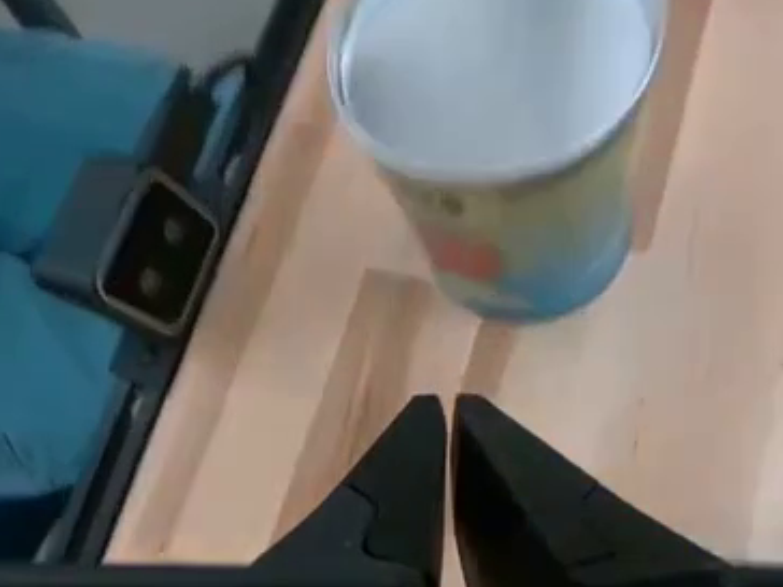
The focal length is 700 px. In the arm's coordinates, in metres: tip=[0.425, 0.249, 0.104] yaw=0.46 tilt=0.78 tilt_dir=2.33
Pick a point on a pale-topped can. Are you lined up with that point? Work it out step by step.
Pale-topped can: at (493, 91)
Where the gripper would land if it went straight down: (517, 498)
Gap right in the image ≈ 0.010 m (measured parallel to the ground, though from here the point appears left of the landing spot)
Gap up in the image ≈ 0.067 m
Image right, in the arm's axes = (cos(yaw), sin(yaw)) = (cos(0.46), sin(0.46)) = (0.896, 0.444)
Image up, in the arm's axes = (-sin(yaw), cos(yaw)) = (-0.444, 0.896)
Move = gap right * image right + gap up * image up = 0.010 * (0.896, 0.444) + 0.067 * (-0.444, 0.896) = (-0.021, 0.064) m
Target = tip + move = (0.425, 0.249) + (-0.021, 0.064) = (0.404, 0.313) m
Length of the move = sqrt((-0.021)^2 + 0.064^2) = 0.067 m
Lined up (within 0.02 m)? 0.067 >= 0.02, so no
